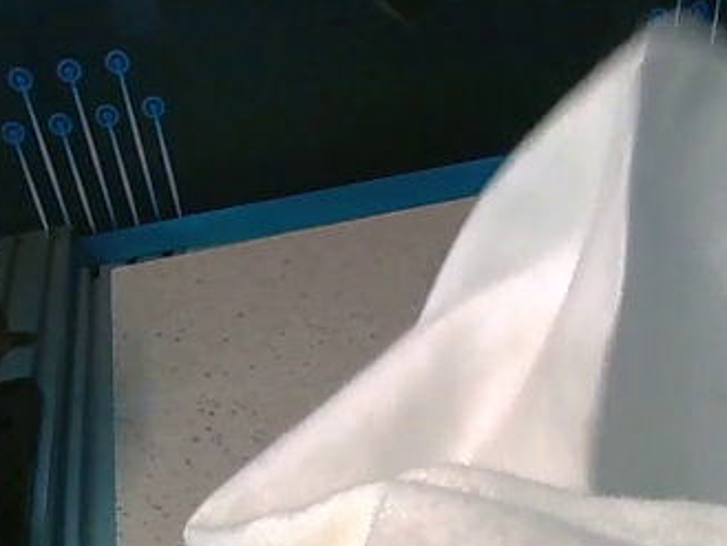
Estimate the real-world distance between point <390, 306> and point <36, 434>. Report lengths in centimeters. Roughly is fine. Tell me briefly.
Around 24 cm.

Depth-wise, which is further back, point <195, 443> or point <500, 65>? Tell me briefly.
Farther: point <500, 65>

Please determine whether point <118, 177> is closer to the camera than point <577, 299>.
No

How far would I have to move to get from point <195, 443> to point <118, 177> in a straight line, in centimeters? Roughly is fine. Answer in a sentence.
My estimate is 31 cm.

Judging from the image, how far is point <434, 138> from point <577, 299>, in centimeters? Roughly is fine. Tell me briefly.
Best guess: 68 cm.

Point <434, 138> and point <36, 434>: which of them is farther from the lens? Answer in a sentence.
Point <434, 138> is further.

Report the depth value at point <390, 306>. Report lengths in centimeters. Roughly is fine. Answer in a sentence.
I'd estimate 58 cm.

